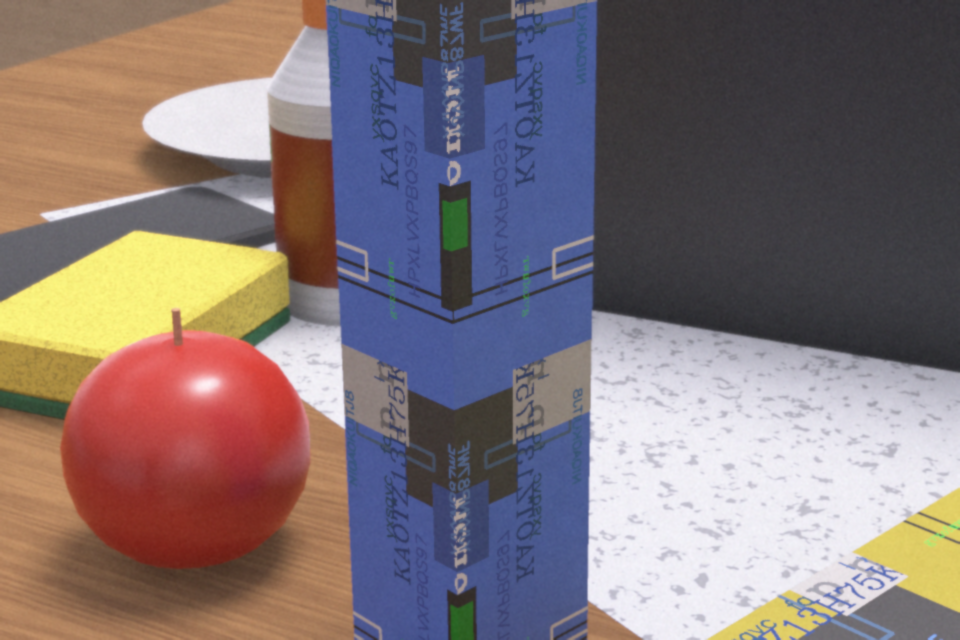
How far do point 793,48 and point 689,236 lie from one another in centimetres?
8.0

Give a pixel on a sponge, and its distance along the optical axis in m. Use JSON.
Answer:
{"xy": [131, 309], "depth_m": 0.586}

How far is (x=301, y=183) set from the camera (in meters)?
0.63

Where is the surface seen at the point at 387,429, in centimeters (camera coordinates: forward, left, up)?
(39.8, 2.1, -2.5)

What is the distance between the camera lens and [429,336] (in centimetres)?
37.7

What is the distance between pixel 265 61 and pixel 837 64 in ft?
1.70

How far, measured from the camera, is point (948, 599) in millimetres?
387

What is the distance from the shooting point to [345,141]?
0.38 meters

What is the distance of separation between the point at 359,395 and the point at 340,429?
161mm

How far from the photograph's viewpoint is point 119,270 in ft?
2.04

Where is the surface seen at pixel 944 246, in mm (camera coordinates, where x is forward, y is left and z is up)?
(585, -157, 25)

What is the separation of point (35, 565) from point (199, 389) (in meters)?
0.08

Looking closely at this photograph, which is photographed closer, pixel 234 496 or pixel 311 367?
pixel 234 496

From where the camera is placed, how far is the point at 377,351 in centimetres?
39.3

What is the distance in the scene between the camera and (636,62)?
61.2 centimetres

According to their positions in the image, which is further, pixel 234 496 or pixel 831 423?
pixel 831 423

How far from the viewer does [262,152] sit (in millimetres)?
839

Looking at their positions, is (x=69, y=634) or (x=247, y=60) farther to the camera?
(x=247, y=60)
